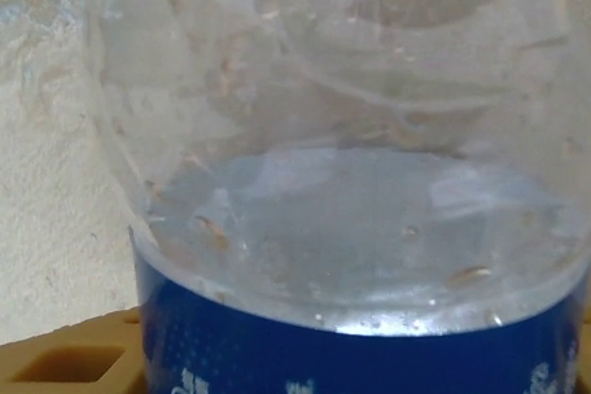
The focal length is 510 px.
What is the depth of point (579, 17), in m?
0.086
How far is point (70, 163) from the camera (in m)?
0.113
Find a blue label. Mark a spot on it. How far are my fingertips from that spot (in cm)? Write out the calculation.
Where the fingertips would meet: at (359, 315), depth ≈ 9.4 cm
Blue label: at (236, 377), depth ≈ 5.2 cm
Ahead = object depth - fingertip depth = 5.2 - 9.4 = -4.2 cm
Right of the fingertips ≈ -1.3 cm
Down from the fingertips ≈ -0.9 cm
Straight-line distance = sqrt(ahead^2 + right^2 + down^2) = sqrt((-4.2)^2 + (-1.3)^2 + (-0.9)^2) = 4.5 cm
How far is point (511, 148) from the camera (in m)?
0.090
